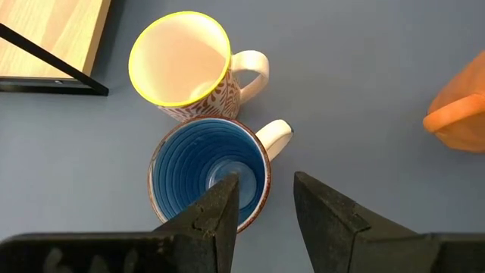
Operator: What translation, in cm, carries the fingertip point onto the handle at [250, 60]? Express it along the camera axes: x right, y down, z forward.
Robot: (-0.5, -8.3, 8.9)
